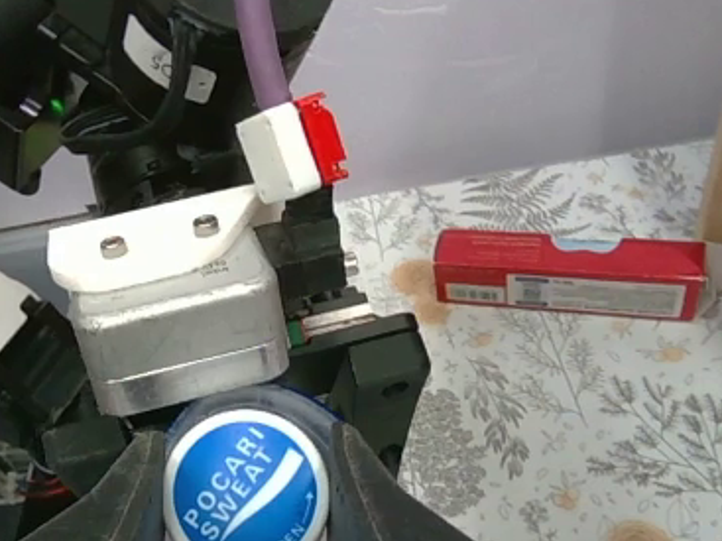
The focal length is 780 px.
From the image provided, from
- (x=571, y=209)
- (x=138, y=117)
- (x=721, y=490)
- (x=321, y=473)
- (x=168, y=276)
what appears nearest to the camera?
(x=321, y=473)

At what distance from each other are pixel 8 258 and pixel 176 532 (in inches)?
30.74

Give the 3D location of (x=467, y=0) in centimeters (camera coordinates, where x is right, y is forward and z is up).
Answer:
(8.7, 69.3, 22.6)

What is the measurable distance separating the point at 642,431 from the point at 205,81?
0.418 metres

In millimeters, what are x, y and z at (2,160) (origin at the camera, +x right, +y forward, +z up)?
(-124, 259, 39)

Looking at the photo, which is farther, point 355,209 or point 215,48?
point 355,209

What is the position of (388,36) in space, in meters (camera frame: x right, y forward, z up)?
(0.022, 0.708, 0.204)

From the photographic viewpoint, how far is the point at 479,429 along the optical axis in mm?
550

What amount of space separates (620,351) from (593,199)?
17.0cm

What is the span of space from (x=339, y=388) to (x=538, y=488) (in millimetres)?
329

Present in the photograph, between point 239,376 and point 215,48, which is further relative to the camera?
point 215,48

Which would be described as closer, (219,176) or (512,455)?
(219,176)

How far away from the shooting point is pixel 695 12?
719mm

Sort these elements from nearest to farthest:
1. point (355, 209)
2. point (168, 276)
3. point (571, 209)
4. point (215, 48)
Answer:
1. point (168, 276)
2. point (215, 48)
3. point (571, 209)
4. point (355, 209)

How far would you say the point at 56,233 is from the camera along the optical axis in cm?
16.8

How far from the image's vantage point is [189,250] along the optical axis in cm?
15.6

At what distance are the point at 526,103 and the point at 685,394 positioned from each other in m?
0.329

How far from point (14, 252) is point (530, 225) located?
51.9 cm

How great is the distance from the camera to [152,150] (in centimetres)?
24.5

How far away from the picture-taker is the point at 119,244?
0.156m

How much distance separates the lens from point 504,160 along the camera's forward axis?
31.76 inches

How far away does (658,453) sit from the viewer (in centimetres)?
52.1

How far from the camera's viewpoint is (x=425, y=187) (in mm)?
753
